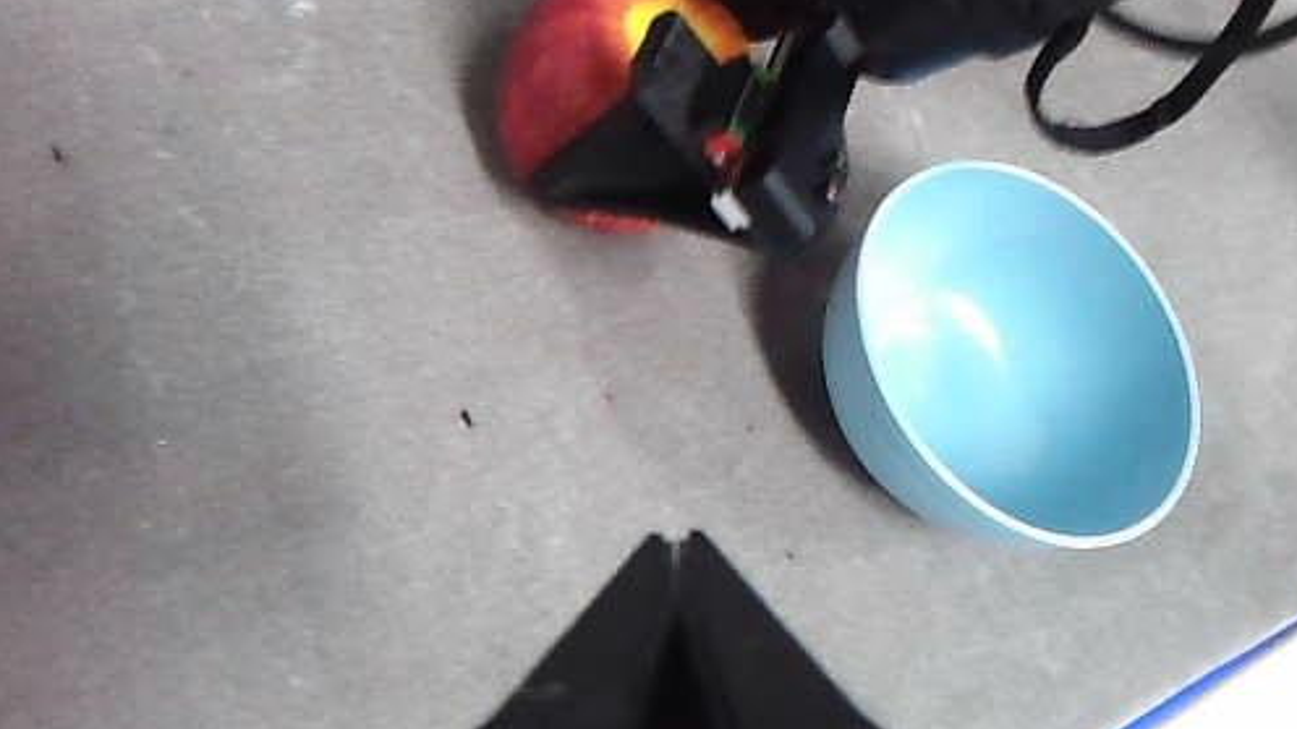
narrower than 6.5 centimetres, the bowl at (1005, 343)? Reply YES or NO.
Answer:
NO
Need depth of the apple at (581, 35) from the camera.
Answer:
The depth of the apple at (581, 35) is 32.4 centimetres.
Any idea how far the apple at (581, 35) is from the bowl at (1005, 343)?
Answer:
The direct distance between the apple at (581, 35) and the bowl at (1005, 343) works out to 18.6 centimetres.
